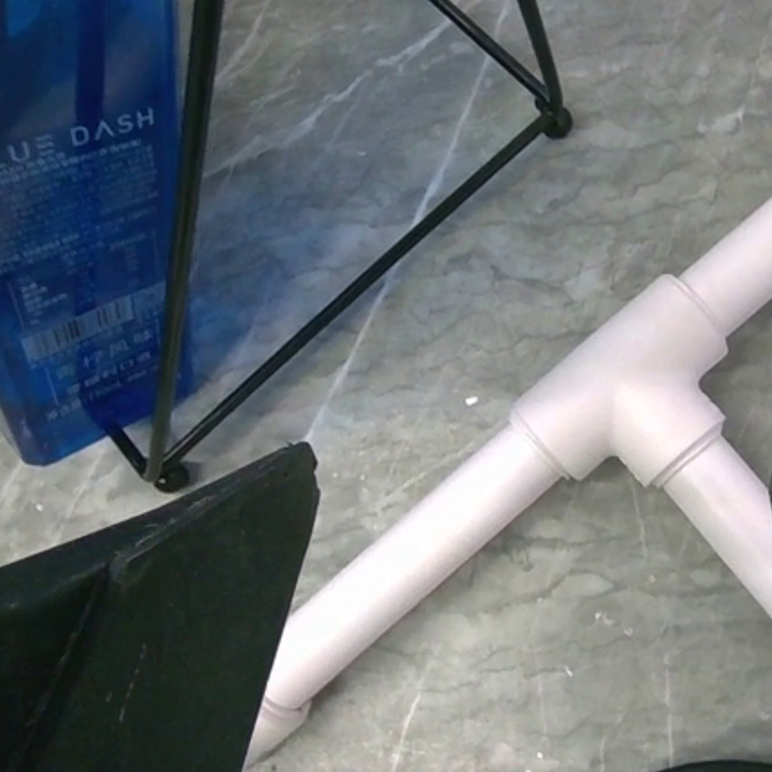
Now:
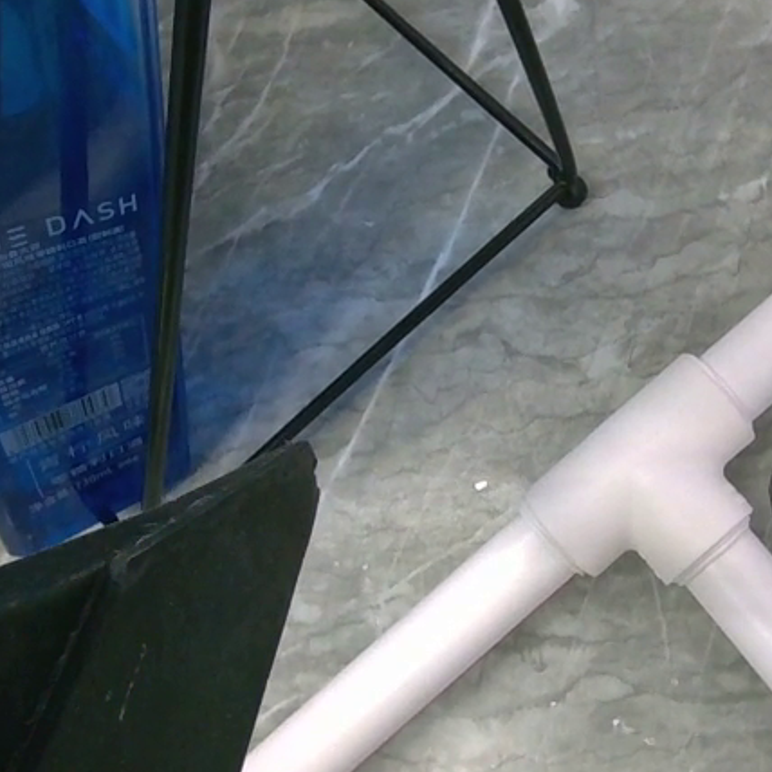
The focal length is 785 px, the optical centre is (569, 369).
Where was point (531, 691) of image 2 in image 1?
[518, 589]
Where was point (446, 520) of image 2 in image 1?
[439, 433]
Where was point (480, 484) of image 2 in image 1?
[471, 399]
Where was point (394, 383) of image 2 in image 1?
[388, 305]
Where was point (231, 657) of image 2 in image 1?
on the gripper
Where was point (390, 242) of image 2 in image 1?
[382, 171]
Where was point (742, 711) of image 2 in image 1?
[713, 603]
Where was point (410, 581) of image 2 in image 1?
[405, 490]
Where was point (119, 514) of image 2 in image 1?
[126, 430]
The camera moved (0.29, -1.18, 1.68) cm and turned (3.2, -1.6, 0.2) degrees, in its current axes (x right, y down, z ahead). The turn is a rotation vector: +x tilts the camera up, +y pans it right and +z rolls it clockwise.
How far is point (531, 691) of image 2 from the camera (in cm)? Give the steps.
Same point in image 1: (518, 589)
Lens distortion: small
With the camera's turn undone = (518, 589) rotated by (-3.2, 1.6, -0.2) degrees = (540, 637)
Parallax in y = 637 - 691 = -54 px
Pixels from centre = 637 - 369 = 268 px
Depth = (focal length × move down - pixels from centre × move ahead) / parallax = (785 × (-1.18) - 268 × 1.68) / (-54) = (-926.3 - 450.24) / (-54) = -1376.54 / (-54) = 25.5 cm
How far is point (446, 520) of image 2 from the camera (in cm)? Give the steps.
Same point in image 1: (439, 433)
Lens distortion: small
With the camera's turn undone = (439, 433) rotated by (-3.2, 1.6, -0.2) degrees = (461, 477)
Parallax in y = 477 - 520 = -43 px
Pixels from centre = 477 - 369 = 108 px
Depth = (focal length × move down - pixels from centre × move ahead) / parallax = (785 × (-1.18) - 108 × 1.68) / (-43) = (-926.3 - 181.44) / (-43) = -1107.74 / (-43) = 25.8 cm
